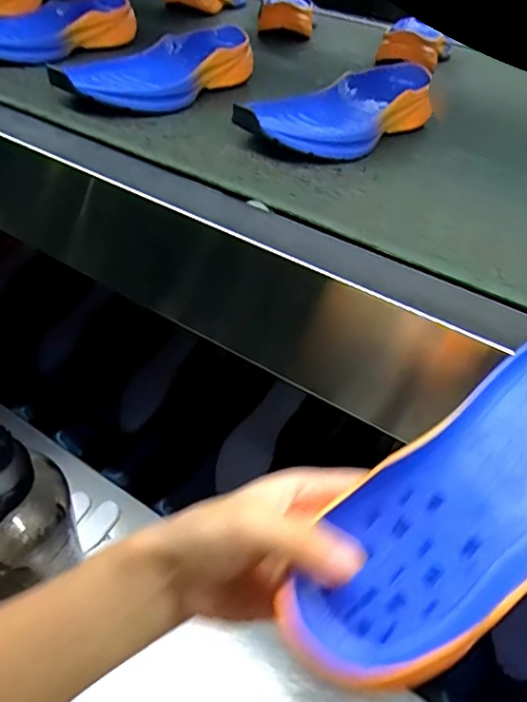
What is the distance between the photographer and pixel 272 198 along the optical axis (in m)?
0.392

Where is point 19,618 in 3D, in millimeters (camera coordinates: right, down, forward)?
(-120, 132, 265)

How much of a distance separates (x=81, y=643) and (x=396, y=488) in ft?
0.563

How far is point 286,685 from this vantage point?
52.9 cm

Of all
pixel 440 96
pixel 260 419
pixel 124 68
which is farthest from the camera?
pixel 260 419

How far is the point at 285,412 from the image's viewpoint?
764mm

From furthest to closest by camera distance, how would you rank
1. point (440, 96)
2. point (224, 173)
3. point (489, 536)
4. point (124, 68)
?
point (440, 96) → point (124, 68) → point (224, 173) → point (489, 536)

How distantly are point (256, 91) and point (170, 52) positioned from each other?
0.335 feet

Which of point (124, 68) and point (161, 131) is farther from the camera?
point (124, 68)

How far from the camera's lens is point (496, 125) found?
601mm

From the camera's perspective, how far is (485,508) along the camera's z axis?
23.5 centimetres

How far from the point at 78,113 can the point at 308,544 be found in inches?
17.46

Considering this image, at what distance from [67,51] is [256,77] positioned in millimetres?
220

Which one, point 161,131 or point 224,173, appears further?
point 161,131

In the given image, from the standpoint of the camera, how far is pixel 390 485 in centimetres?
25.1

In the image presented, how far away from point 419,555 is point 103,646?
162 millimetres

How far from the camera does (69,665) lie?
269 millimetres

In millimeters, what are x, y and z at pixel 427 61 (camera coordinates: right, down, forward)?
(219, -387, 720)

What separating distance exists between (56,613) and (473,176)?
447 millimetres

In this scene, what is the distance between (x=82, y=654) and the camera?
26.7 centimetres

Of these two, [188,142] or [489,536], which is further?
[188,142]

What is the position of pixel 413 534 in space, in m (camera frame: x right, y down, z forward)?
(0.067, 0.082, 0.242)

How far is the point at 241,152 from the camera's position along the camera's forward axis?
44.9cm
